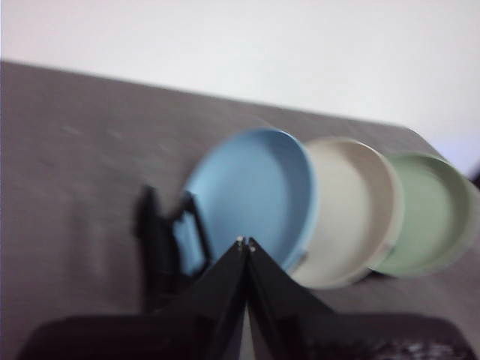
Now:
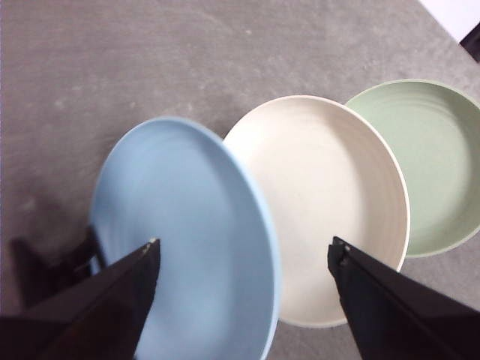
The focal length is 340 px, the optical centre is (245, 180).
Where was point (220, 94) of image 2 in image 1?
hidden
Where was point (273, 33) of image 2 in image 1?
[306, 134]
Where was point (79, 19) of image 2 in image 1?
[178, 103]
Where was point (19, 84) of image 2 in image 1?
[137, 128]
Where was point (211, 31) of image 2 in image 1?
[262, 125]
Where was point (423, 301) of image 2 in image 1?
on the gripper
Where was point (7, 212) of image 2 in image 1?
[119, 192]
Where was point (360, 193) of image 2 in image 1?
[367, 195]
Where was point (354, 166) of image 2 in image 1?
[363, 179]
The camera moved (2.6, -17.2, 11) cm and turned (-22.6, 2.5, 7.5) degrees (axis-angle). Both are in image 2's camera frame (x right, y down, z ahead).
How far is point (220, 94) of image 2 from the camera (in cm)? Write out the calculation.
In image 1: hidden, so can't triangulate
Depth ≈ 49.7 cm
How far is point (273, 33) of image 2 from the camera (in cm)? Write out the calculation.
In image 1: (306, 134)
Lens distortion: small
With the camera's turn undone = (306, 134) rotated by (22.6, -2.5, -7.5) degrees = (282, -26)
Parallax in y = -26 - 33 = -59 px
Pixels from centre = -26 - 180 = -206 px
Depth = (focal length * move down - pixels from centre * move ahead) / parallax = (340 * (-17.2) - (-206) * 11) / (-59) = (-5848 - (-2266)) / (-59) = -3582 / (-59) = 60.7 cm
